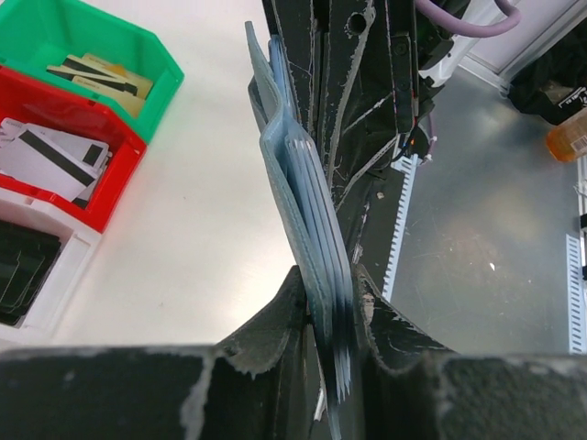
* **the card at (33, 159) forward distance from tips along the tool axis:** 24 centimetres
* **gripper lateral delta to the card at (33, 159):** 32 centimetres to the left
